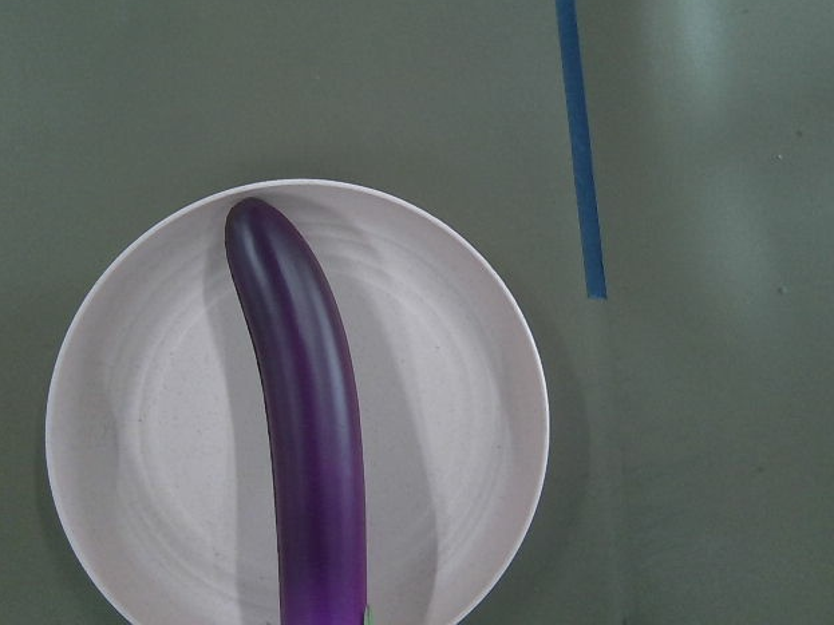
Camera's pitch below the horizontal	85°
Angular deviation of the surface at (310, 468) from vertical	85°
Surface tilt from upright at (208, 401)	86°
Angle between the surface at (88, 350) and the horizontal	49°
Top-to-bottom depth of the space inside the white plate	3 cm
